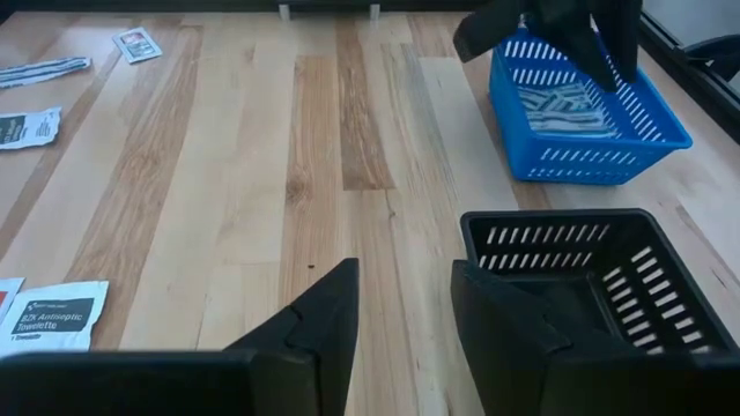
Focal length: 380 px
<question>Tell me how much farther the gripper must advance to line up with the black basket located at (567,277).</question>
<answer>11.6cm.</answer>
<question>Which horizontal and vertical shift centers the end effector on the black basket located at (567,277)?</question>
<answer>11.8cm to the right, then 7.3cm down.</answer>
